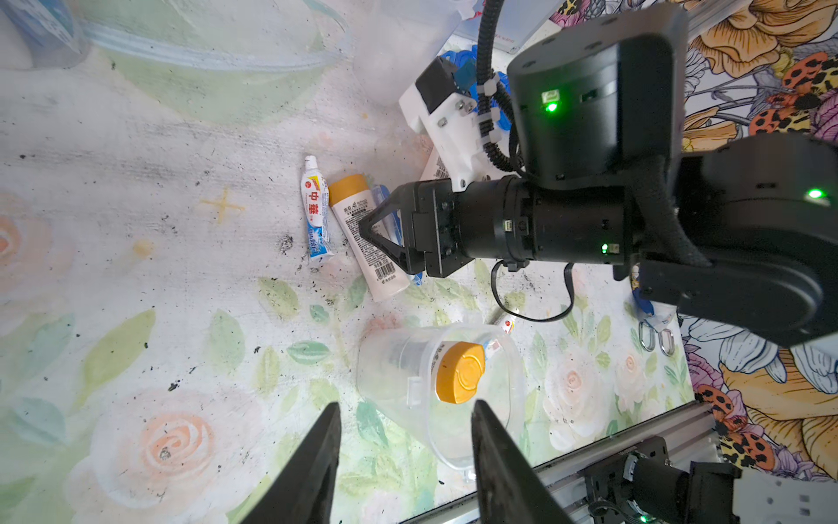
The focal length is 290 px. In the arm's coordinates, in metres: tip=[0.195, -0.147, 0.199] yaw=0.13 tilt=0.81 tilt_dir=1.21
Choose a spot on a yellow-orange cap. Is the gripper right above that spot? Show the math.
Yellow-orange cap: pixel (461, 372)
Going straight down, the gripper lands at: (314, 359)
Offset right in the image ~ 0.075 m
Offset up in the image ~ -0.001 m
Image right, in the arm's axes = (cos(yaw), sin(yaw)) = (cos(0.13), sin(0.13)) = (0.992, 0.130)
Image up, in the arm's axes = (-sin(yaw), cos(yaw)) = (-0.130, 0.992)
Move = offset right * image right + offset up * image up = 0.075 * (0.992, 0.130) + (-0.001) * (-0.130, 0.992) = (0.075, 0.009) m
New position = tip + move = (0.195, -0.147) + (0.075, 0.009) = (0.270, -0.138) m
Distance to move = sqrt(0.075**2 + 0.009**2) = 0.076 m
Lined up (within 0.02 m)? 0.076 >= 0.02, so no
